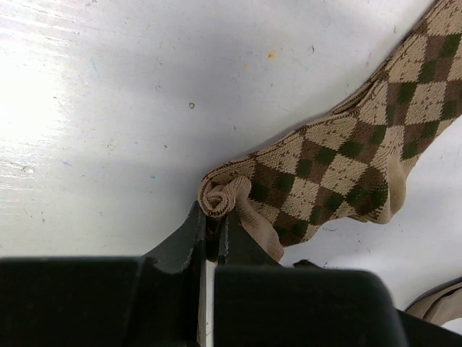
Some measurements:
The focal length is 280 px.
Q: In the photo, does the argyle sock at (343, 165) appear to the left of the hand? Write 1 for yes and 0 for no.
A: 0
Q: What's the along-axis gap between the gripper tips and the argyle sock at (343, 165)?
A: The argyle sock at (343, 165) is 28mm ahead.
